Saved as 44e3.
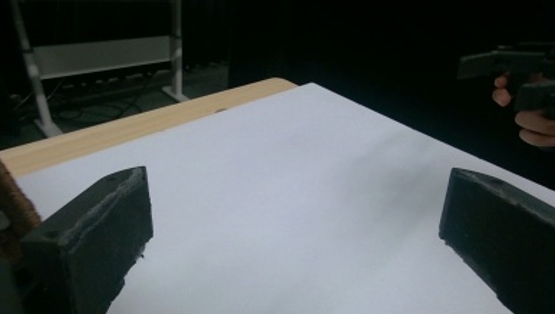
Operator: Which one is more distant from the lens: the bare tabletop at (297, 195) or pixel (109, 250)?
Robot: bare tabletop at (297, 195)
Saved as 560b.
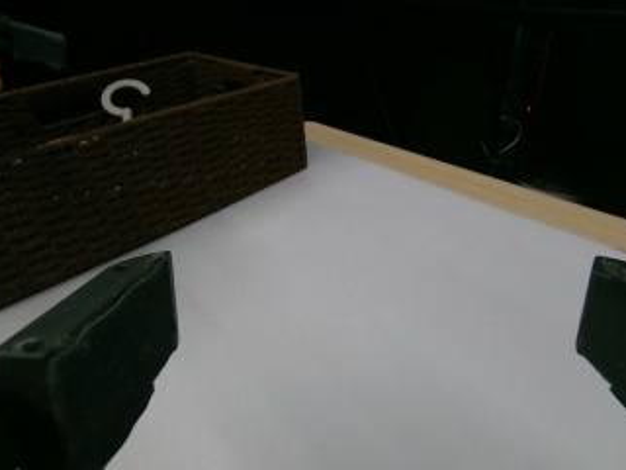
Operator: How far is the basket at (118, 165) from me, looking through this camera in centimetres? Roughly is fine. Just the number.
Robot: 40
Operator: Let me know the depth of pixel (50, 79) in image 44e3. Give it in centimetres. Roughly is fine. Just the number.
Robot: 182
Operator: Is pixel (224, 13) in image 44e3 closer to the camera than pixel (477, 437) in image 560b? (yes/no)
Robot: no
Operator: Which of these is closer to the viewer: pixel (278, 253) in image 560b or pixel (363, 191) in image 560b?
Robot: pixel (278, 253) in image 560b
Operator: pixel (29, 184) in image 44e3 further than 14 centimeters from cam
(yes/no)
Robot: yes
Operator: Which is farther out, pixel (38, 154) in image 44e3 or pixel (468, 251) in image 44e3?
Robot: pixel (38, 154) in image 44e3
